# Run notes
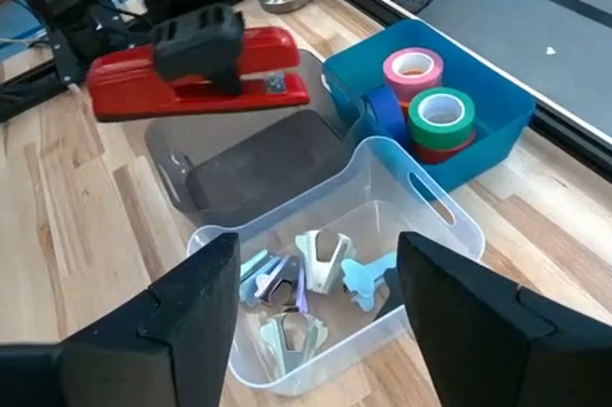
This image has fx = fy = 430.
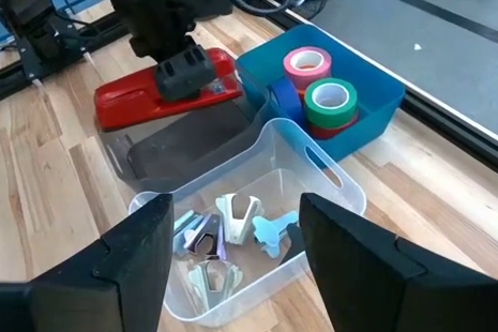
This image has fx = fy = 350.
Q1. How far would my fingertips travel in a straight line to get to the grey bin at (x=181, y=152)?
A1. 14.8 inches in a straight line.

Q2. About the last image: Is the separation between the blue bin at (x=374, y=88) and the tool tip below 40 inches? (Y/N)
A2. Y

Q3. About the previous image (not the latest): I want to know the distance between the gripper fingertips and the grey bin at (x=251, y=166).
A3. 15.2 inches, roughly.

